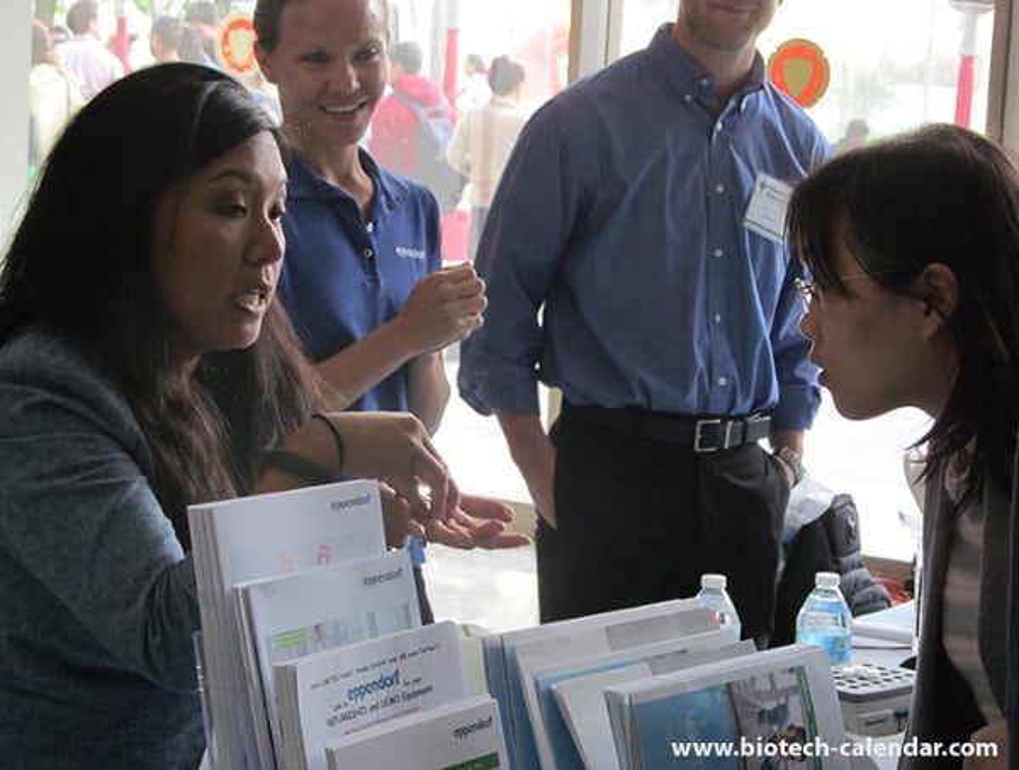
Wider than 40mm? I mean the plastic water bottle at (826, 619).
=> Yes
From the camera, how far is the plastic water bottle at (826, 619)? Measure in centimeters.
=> 288.4
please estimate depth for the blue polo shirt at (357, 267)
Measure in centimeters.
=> 286.9
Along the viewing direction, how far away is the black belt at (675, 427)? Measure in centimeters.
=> 313.8
